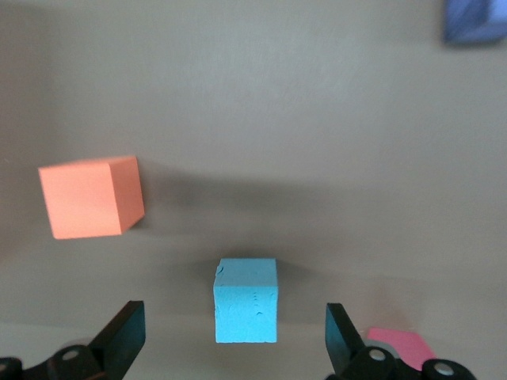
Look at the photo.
Query: Were the blue block near 474,21 exchanged with an item placed at the very middle of the picture, in which direction, left or right, would the item be carried?
Result: right
Query: Sorting by position in the frame with the highest in the image listed first, which of the blue block near 474,21 or the resting block near 245,289 comes first?
Result: the blue block
Query: If the blue block near 474,21 were stacked directly on top of the resting block near 245,289, which way would the blue block near 474,21 have to shift sideways in the image: right or left?
Result: left
